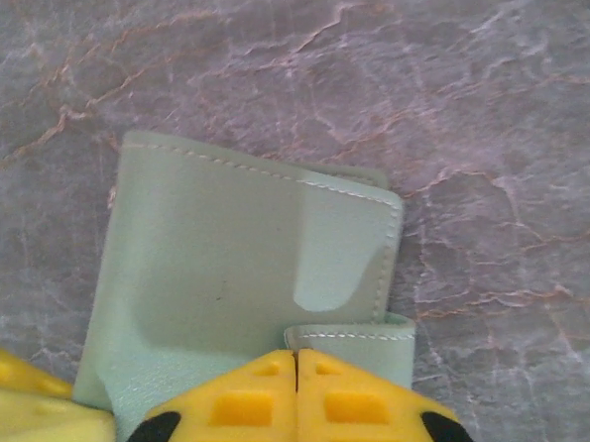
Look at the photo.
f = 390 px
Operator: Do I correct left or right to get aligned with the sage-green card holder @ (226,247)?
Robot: left
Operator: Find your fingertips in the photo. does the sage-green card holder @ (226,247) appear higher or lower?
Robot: Higher
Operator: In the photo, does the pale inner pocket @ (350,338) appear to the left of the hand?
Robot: No
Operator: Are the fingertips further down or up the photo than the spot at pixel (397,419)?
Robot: Up
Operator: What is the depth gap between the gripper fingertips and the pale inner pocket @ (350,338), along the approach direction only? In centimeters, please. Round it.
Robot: 1
